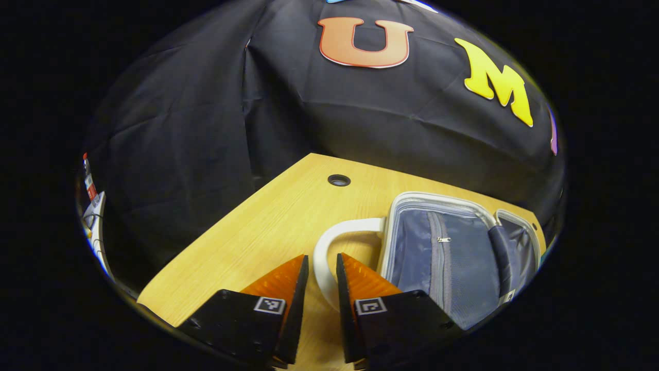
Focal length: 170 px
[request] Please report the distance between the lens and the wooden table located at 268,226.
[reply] Around 20.4 centimetres.
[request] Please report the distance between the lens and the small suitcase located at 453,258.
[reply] Around 13.1 centimetres.
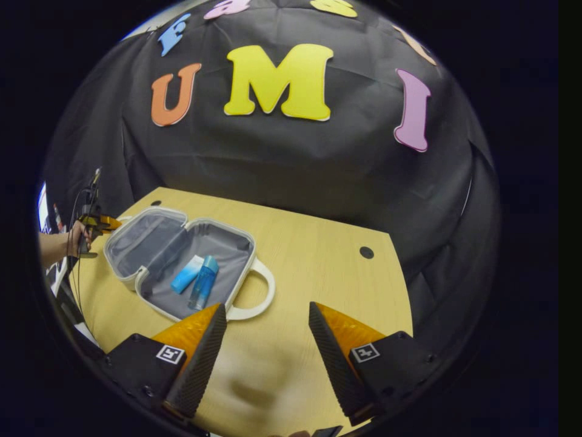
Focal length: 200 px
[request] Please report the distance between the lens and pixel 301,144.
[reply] Around 63.1 centimetres.
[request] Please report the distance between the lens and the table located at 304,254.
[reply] Around 56.7 centimetres.
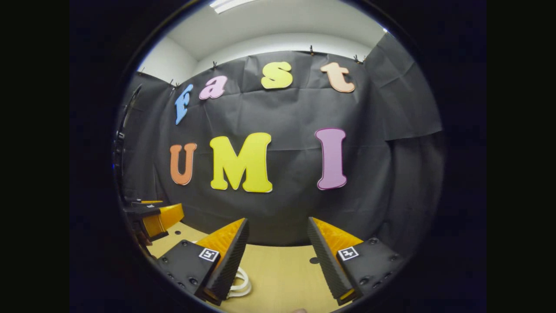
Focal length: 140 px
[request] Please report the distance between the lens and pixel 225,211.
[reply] Around 72.8 centimetres.
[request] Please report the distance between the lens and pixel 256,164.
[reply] Around 69.6 centimetres.
